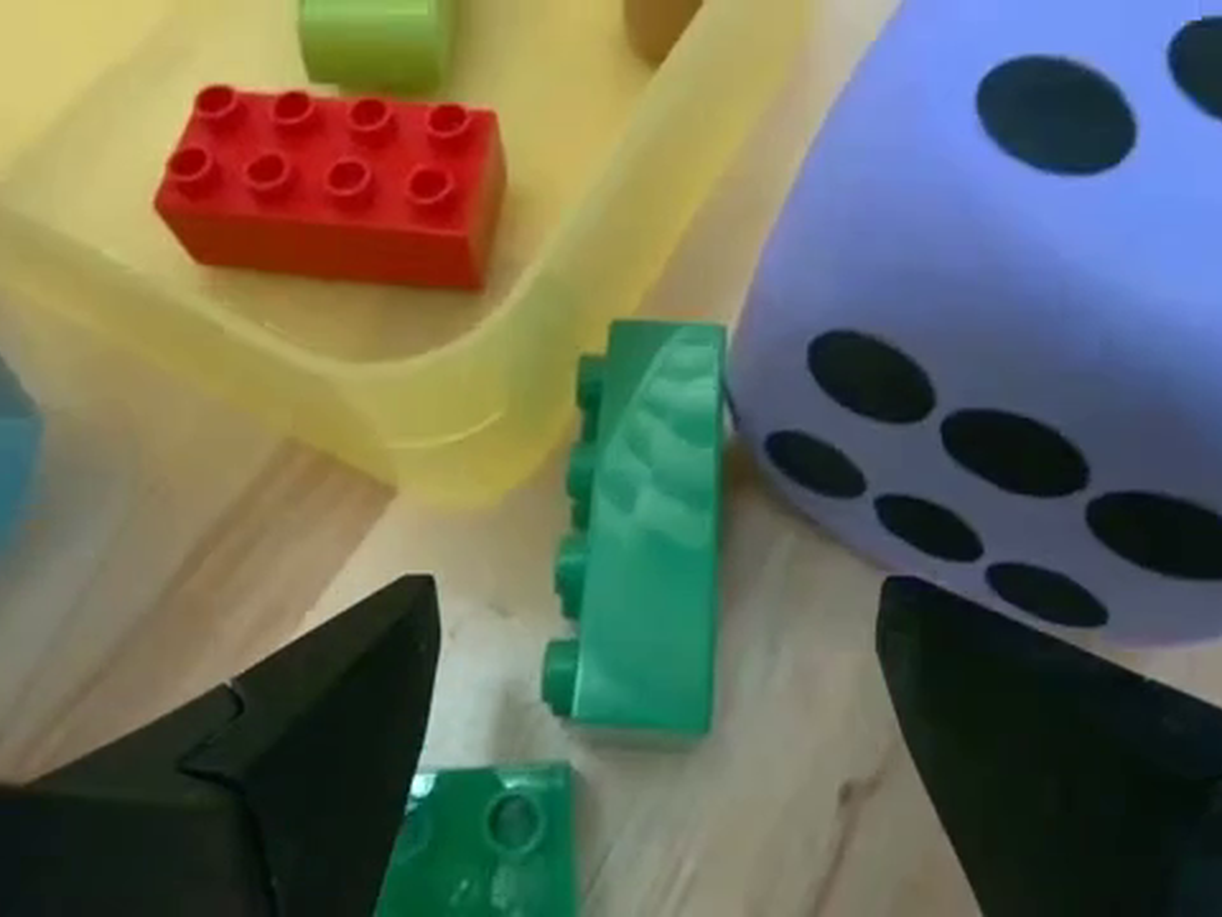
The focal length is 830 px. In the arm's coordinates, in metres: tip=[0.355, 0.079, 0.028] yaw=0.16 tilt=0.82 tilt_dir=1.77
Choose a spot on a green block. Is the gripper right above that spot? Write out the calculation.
Green block: pixel (642, 548)
Where the gripper would land: (671, 624)
Error right in the image: about -0.003 m
Error up in the image: about 0.011 m
Image right, in the arm's axes = (cos(yaw), sin(yaw)) = (cos(0.16), sin(0.16)) = (0.987, 0.159)
Image up, in the arm's axes = (-sin(yaw), cos(yaw)) = (-0.159, 0.987)
Move = error right * image right + error up * image up = -0.003 * (0.987, 0.159) + 0.011 * (-0.159, 0.987) = (-0.005, 0.010) m
Target = tip + move = (0.355, 0.079) + (-0.005, 0.010) = (0.350, 0.089) m
Length of the move = sqrt((-0.005)^2 + 0.010^2) = 0.011 m
Lined up (within 0.02 m)? 0.011 < 0.02, so yes
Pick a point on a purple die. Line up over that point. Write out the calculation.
Purple die: pixel (1101, 306)
Where the gripper would land: (671, 624)
Error right in the image: about 0.040 m
Error up in the image: about 0.017 m
Image right, in the arm's axes = (cos(yaw), sin(yaw)) = (cos(0.16), sin(0.16)) = (0.987, 0.159)
Image up, in the arm's axes = (-sin(yaw), cos(yaw)) = (-0.159, 0.987)
Move = error right * image right + error up * image up = 0.040 * (0.987, 0.159) + 0.017 * (-0.159, 0.987) = (0.037, 0.023) m
Target = tip + move = (0.355, 0.079) + (0.037, 0.023) = (0.392, 0.102) m
Length of the move = sqrt(0.037^2 + 0.023^2) = 0.044 m
Lined up before moving (within 0.02 m)? 0.044 >= 0.02, so no
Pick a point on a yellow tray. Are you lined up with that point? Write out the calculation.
Yellow tray: pixel (413, 408)
Where the gripper would land: (671, 624)
Error right in the image: about -0.032 m
Error up in the image: about 0.020 m
Image right, in the arm's axes = (cos(yaw), sin(yaw)) = (cos(0.16), sin(0.16)) = (0.987, 0.159)
Image up, in the arm's axes = (-sin(yaw), cos(yaw)) = (-0.159, 0.987)
Move = error right * image right + error up * image up = -0.032 * (0.987, 0.159) + 0.020 * (-0.159, 0.987) = (-0.035, 0.015) m
Target = tip + move = (0.355, 0.079) + (-0.035, 0.015) = (0.320, 0.094) m
Length of the move = sqrt((-0.035)^2 + 0.015^2) = 0.038 m
Lined up (within 0.02 m)? 0.038 >= 0.02, so no
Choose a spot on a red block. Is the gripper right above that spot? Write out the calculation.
Red block: pixel (332, 184)
Where the gripper would land: (671, 624)
Error right in the image: about -0.062 m
Error up in the image: about 0.088 m
Image right, in the arm's axes = (cos(yaw), sin(yaw)) = (cos(0.16), sin(0.16)) = (0.987, 0.159)
Image up, in the arm's axes = (-sin(yaw), cos(yaw)) = (-0.159, 0.987)
Move = error right * image right + error up * image up = -0.062 * (0.987, 0.159) + 0.088 * (-0.159, 0.987) = (-0.075, 0.077) m
Target = tip + move = (0.355, 0.079) + (-0.075, 0.077) = (0.280, 0.156) m
Length of the move = sqrt((-0.075)^2 + 0.077^2) = 0.107 m
Lined up (within 0.02 m)? 0.107 >= 0.02, so no
